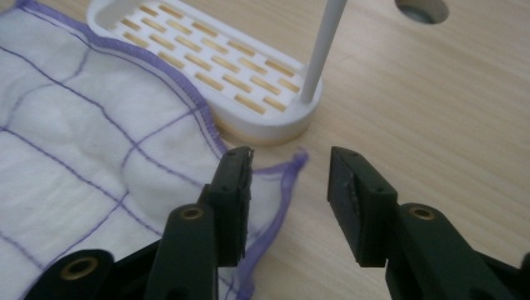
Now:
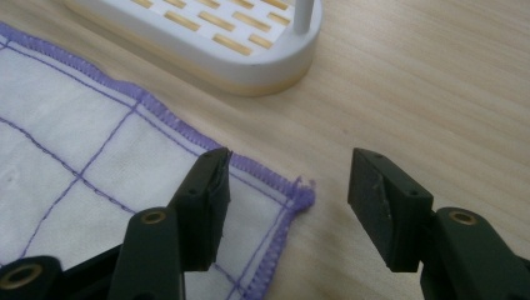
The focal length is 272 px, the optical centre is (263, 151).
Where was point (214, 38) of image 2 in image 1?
[235, 97]
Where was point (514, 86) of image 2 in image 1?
[464, 146]
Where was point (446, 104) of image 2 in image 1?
[415, 158]
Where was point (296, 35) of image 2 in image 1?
[303, 104]
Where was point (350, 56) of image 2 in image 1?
[341, 116]
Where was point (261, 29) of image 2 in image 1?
[273, 92]
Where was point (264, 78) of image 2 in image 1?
[276, 134]
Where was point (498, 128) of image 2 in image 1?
[452, 179]
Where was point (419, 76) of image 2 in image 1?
[394, 135]
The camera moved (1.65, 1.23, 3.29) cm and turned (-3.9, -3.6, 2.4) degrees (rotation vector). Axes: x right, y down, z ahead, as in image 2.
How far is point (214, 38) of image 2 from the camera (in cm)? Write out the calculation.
In image 1: (235, 97)
Lens distortion: small
Without the rotation = (235, 97) rotated by (3.9, 3.6, -2.4) degrees = (249, 79)
Parallax in y = 79 - 38 = 41 px
Pixels from centre = 79 - 151 = -72 px
Depth = (focal length · move down - pixels from centre · move ahead) / parallax = (272 · 1.23 - (-72) · 3.29) / 41 = (334.56 - (-236.88)) / 41 = 571.44 / 41 = 13.9 cm
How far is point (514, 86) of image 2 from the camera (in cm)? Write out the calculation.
In image 1: (464, 146)
Lens distortion: small
Without the rotation = (464, 146) rotated by (3.9, 3.6, -2.4) degrees = (492, 117)
Parallax in y = 117 - 86 = 31 px
Pixels from centre = 117 - 151 = -34 px
Depth = (focal length · move down - pixels from centre · move ahead) / parallax = (272 · 1.23 - (-34) · 3.29) / 31 = (334.56 - (-111.86)) / 31 = 446.42 / 31 = 14.4 cm
